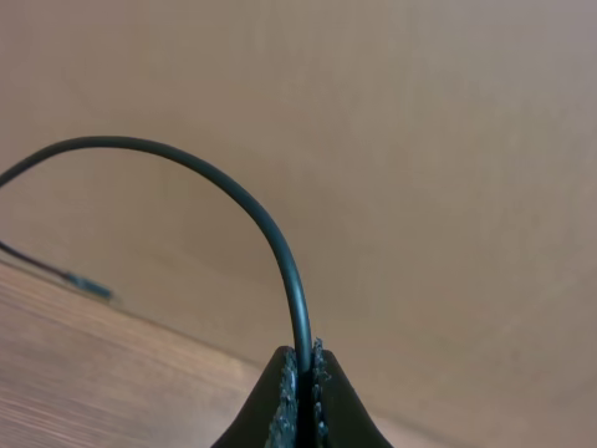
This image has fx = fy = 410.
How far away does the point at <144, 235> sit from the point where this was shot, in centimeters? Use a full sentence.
Relative to the camera, the point at <144, 235> sits at a depth of 49.0 cm.
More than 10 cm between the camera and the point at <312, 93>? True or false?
true
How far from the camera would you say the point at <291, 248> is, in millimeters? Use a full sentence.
Measured from the camera, the point at <291, 248> is 439 mm away.
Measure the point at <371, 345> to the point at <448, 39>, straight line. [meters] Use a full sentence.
Going straight from the point at <371, 345> to the point at <448, 39> covers 0.369 m.
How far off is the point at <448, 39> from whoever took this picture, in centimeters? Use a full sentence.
The distance between the lens and the point at <448, 39> is 28.3 cm.
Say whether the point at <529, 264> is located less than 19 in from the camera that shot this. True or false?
true
